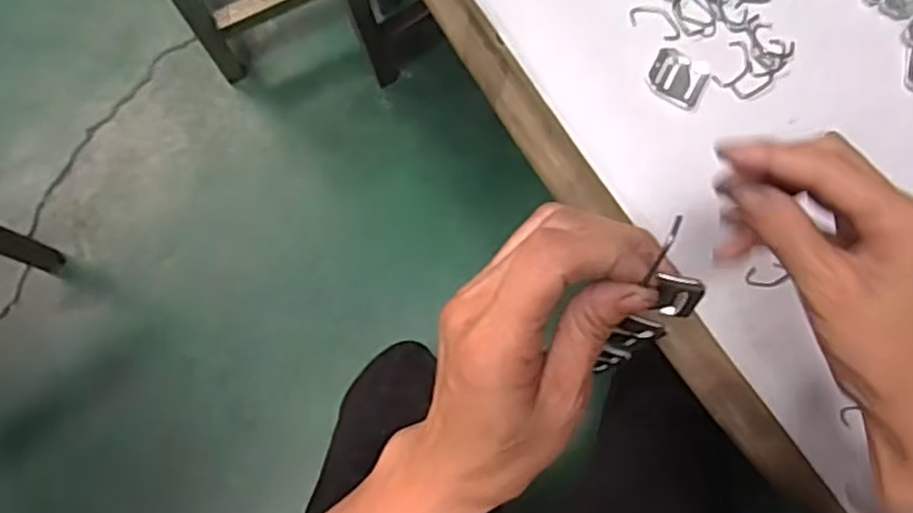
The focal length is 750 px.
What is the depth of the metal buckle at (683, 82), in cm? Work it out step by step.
Edge pixels: (651, 65), (704, 93)
Actual size ≈ 3.7 cm
Size in the image = √((704 - 651)² + (93 - 65)²) = 60 px
Depth = focal length × actual size / size in the image = 750 × 3.7 / 60 = 46.2 cm
